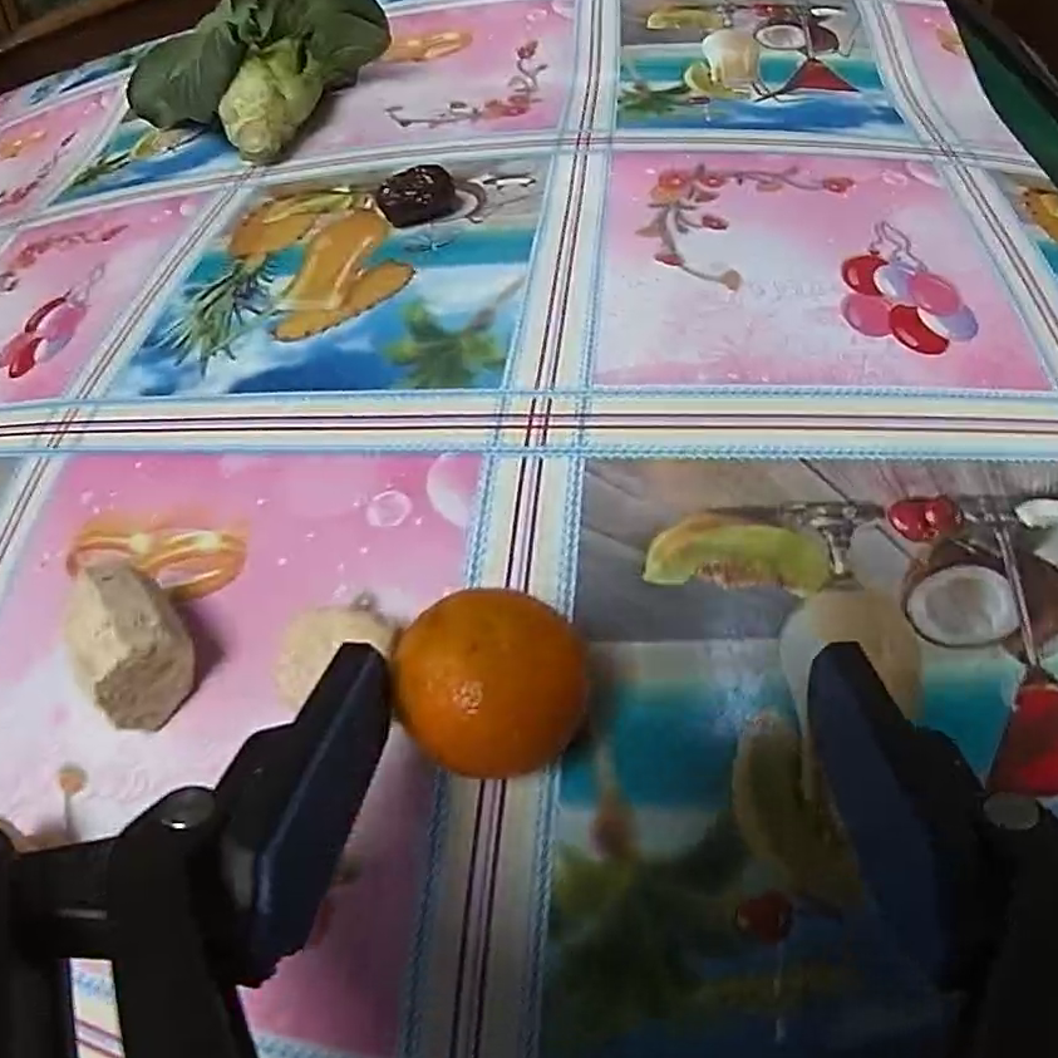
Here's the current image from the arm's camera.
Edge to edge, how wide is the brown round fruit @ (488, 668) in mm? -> 30
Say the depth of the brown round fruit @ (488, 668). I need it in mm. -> 111
